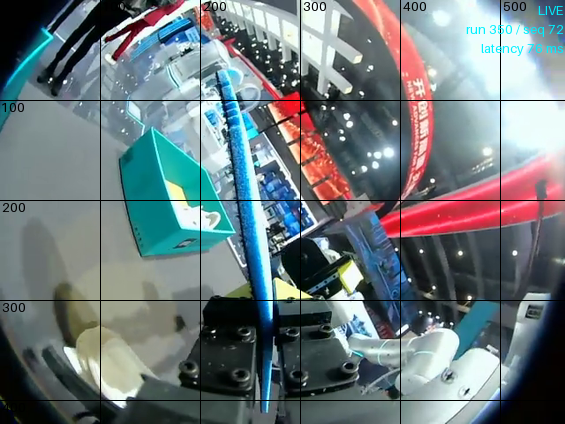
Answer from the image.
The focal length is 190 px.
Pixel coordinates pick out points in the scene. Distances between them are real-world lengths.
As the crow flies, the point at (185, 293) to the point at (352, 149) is 709 cm.
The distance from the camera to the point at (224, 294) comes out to 60 cm.
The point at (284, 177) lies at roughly 676 cm from the camera.
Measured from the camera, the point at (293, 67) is 605 cm away.
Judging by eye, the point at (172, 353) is 24 cm from the camera.
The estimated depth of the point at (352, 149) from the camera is 630 cm.
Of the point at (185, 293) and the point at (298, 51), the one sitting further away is the point at (298, 51).
